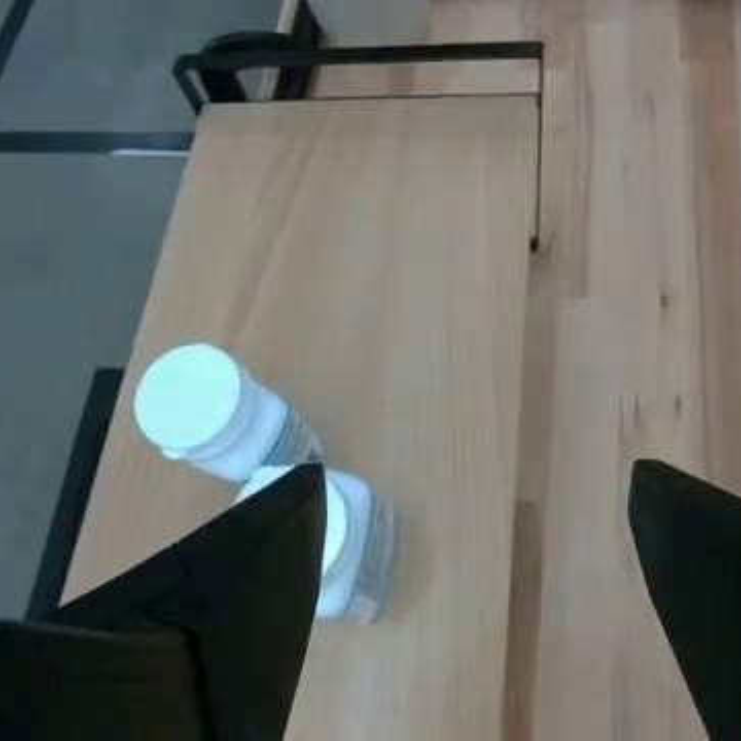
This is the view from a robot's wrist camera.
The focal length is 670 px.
Calculate the tool-frame translation, excluding approach, that aligns the gripper with the small white bottle at pixel x=361, y=515.
[1] 2.9 cm to the right, 6.4 cm down
[2] 2.9 cm to the left, 6.4 cm down
[3] 2.9 cm to the right, 6.4 cm up
[4] 2.9 cm to the left, 6.4 cm up
2
How far does the hand need to go straight ahead to be even with the larger white cap at pixel x=188, y=394?
[1] 11.2 cm
[2] 6.3 cm
[3] 20.1 cm
[4] 36.1 cm
1
Which side of the fingers is the larger white cap at pixel x=188, y=394 on, and how far over?
[1] 8.7 cm to the right
[2] 8.7 cm to the left
2
What is the forward (approach-axis) distance from the jaw tips to the small white bottle at pixel x=361, y=515?
[1] 4.7 cm
[2] 9.7 cm
2
